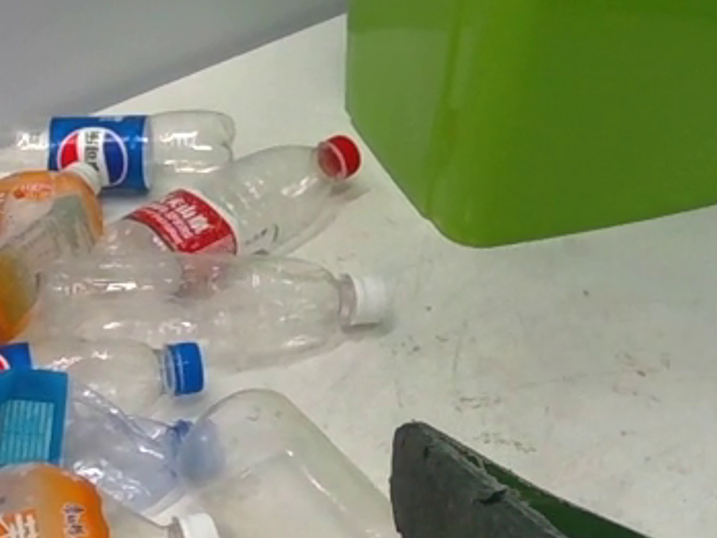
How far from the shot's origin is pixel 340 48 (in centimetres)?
89.3

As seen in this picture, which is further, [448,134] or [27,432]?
[448,134]

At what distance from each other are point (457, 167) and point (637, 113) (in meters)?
0.115

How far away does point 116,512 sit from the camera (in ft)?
1.354

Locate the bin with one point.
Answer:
(584, 17)

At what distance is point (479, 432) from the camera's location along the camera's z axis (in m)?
0.529

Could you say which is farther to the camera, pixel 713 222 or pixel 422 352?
pixel 713 222

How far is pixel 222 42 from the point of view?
34.19 inches

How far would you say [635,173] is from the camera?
0.672m

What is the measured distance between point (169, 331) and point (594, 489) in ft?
0.826

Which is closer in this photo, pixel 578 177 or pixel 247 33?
pixel 578 177

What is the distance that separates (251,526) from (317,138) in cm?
42.3

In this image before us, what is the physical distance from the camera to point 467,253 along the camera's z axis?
0.658 meters

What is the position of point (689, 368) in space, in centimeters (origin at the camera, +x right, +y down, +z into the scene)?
(19.4, 6.2, 58.9)

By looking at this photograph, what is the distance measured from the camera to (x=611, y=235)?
690 mm

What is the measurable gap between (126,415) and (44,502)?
3.64 inches

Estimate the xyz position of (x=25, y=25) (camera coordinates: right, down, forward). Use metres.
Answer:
(-0.267, -0.198, 0.692)

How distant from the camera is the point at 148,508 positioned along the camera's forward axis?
45.2 centimetres
